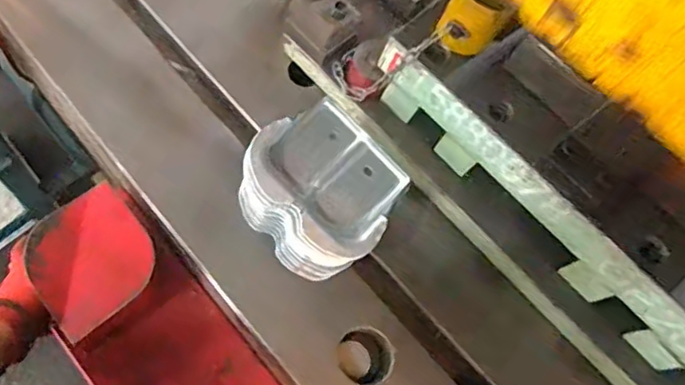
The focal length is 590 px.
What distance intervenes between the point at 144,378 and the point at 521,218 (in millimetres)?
410

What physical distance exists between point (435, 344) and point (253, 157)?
274mm

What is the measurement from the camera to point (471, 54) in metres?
0.547

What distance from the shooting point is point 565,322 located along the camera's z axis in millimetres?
598

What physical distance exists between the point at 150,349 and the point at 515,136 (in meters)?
0.416

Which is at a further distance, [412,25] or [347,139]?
[412,25]

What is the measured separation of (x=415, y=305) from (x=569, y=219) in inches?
6.55

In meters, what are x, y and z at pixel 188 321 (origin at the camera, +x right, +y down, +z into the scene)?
(-0.166, 0.139, 0.620)

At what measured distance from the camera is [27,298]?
1.704 ft

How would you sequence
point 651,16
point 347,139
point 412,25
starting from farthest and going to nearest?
point 412,25
point 347,139
point 651,16

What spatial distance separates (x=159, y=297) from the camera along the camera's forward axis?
2.036ft

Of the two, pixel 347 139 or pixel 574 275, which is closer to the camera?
pixel 347 139

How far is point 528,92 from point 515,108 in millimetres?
17

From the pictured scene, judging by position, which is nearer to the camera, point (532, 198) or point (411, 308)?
point (532, 198)

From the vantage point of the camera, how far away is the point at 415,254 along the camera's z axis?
61.5cm

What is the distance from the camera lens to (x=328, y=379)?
605 millimetres

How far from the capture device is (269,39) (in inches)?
26.35

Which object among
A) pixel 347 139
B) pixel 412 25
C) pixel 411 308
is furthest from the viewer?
pixel 411 308

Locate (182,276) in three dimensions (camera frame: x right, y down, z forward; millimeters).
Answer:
(-175, 93, 627)

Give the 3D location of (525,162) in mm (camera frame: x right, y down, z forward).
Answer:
(151, -26, 535)

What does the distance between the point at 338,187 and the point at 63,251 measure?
27.6 cm

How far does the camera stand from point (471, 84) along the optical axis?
54.0 cm

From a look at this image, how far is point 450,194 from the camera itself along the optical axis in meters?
0.610
